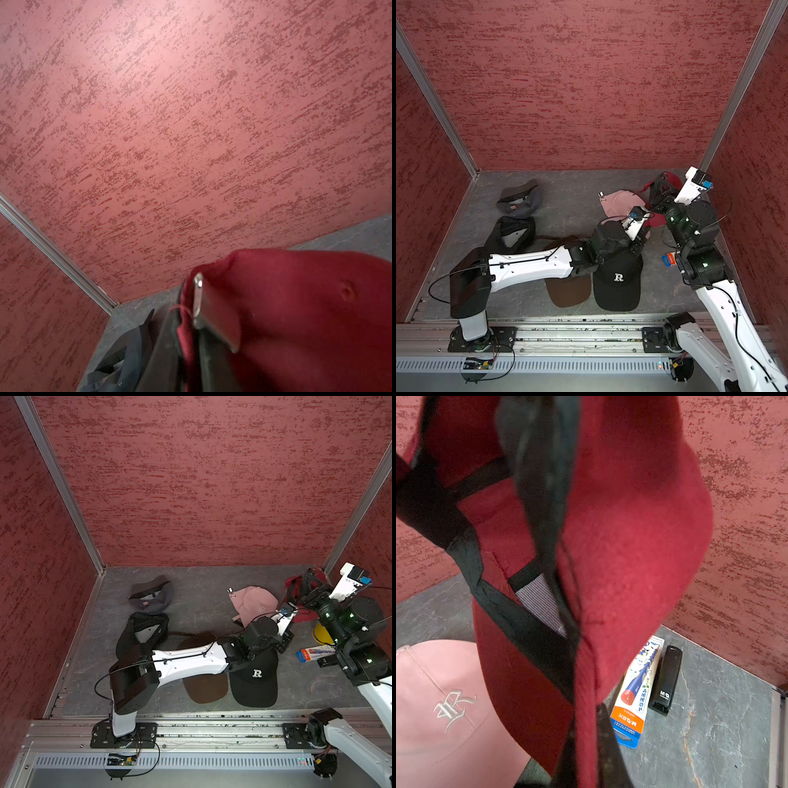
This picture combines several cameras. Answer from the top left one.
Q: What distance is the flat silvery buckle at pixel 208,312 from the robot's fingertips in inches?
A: About 0.7 inches
